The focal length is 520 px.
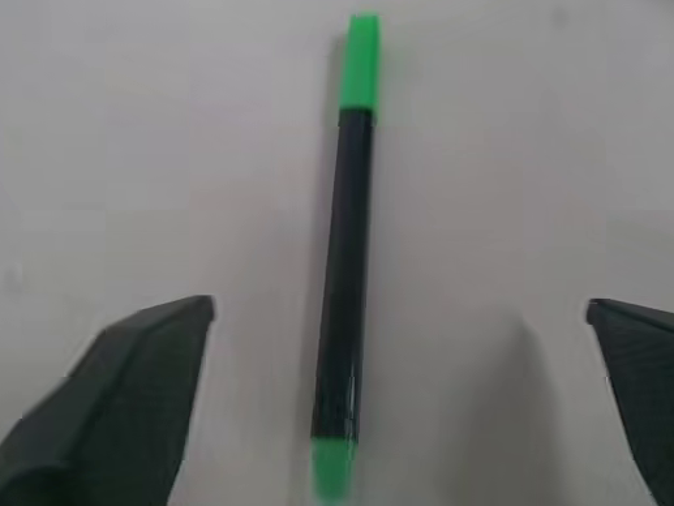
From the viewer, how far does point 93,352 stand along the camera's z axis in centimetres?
6.9

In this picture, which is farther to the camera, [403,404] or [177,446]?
[403,404]

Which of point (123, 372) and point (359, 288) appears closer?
point (123, 372)

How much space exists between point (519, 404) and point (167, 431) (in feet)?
0.24

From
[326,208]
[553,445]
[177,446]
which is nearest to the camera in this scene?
[177,446]

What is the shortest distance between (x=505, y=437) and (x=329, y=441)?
0.04m

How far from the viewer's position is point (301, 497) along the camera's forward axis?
10.9 centimetres

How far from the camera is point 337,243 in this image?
122mm

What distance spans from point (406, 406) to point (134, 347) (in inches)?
2.57

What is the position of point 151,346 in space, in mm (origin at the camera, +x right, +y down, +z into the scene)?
(-26, 13, 74)

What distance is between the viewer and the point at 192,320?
3.57 inches

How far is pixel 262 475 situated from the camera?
0.11m

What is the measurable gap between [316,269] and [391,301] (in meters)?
0.02

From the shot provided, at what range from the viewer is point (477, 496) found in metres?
0.10

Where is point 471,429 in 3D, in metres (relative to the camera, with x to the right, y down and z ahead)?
(0.029, 0.039, 0.110)

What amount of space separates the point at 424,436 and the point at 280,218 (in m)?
0.07

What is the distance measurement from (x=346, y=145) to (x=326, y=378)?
59mm

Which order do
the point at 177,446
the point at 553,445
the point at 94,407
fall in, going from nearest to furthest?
the point at 94,407
the point at 177,446
the point at 553,445

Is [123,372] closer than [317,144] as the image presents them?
Yes

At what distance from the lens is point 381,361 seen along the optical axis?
11.9 cm

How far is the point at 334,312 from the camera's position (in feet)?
0.38

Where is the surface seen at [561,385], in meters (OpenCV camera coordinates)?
(0.050, 0.029, 0.111)

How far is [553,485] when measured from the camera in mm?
102
